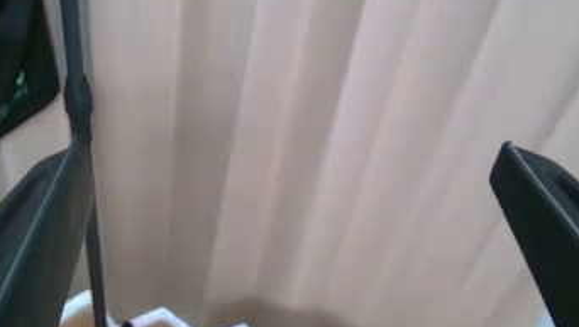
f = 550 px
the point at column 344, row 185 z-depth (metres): 0.987
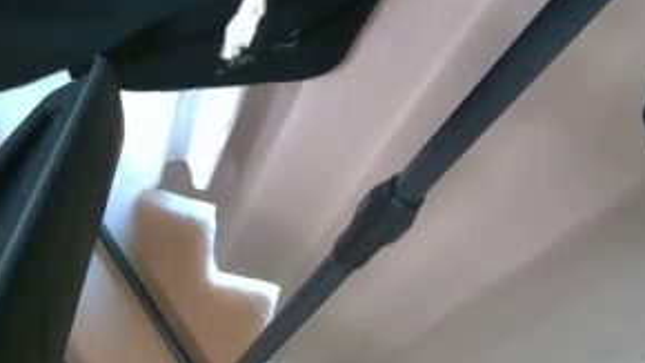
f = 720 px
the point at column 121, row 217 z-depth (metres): 1.253
